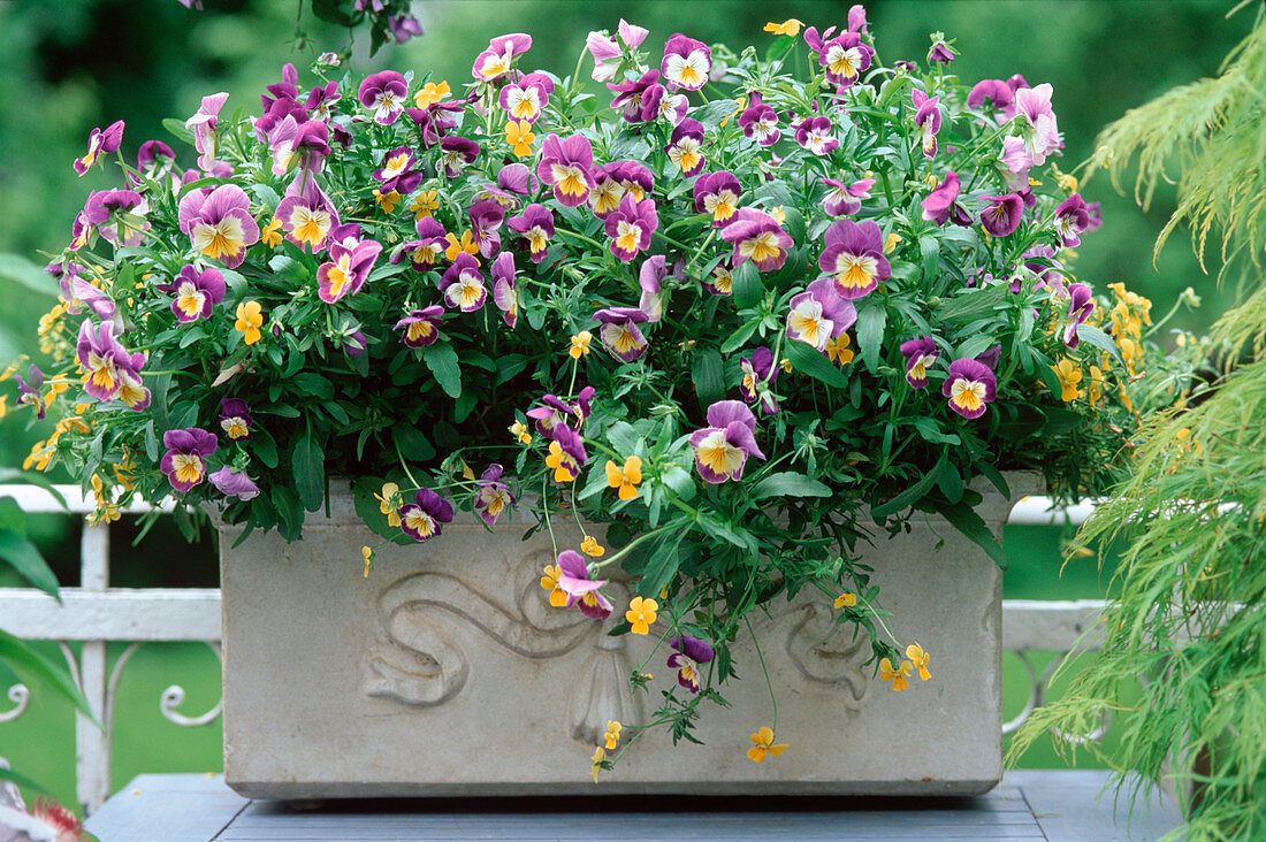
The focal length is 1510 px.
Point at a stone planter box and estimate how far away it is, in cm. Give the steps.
Position in the image: (561, 678)
Endpoints: (226, 665), (998, 683)
Apparent size = √((998 − 226)² + (683 − 665)²) = 772 px
Real size ≈ 46.8 cm
Distance = focal length × real size / apparent size = 1510 × 46.8 / 772 = 91.5 cm
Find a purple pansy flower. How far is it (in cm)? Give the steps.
Position in the image: (219, 223)
Endpoints: (191, 190), (244, 259)
Apparent size = √((244 − 191)² + (259 − 190)²) = 87 px
Real size ≈ 4.7 cm
Distance = focal length × real size / apparent size = 1510 × 4.7 / 87 = 81.6 cm
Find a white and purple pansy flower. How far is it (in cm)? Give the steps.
Position in the image: (725, 442)
Endpoints: (711, 481), (739, 400)
Apparent size = √((739 − 711)² + (481 − 400)²) = 86 px
Real size ≈ 4.5 cm
Distance = focal length × real size / apparent size = 1510 × 4.5 / 86 = 79.0 cm
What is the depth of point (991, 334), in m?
0.83
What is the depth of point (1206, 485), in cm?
76.9
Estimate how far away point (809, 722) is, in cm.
91.4
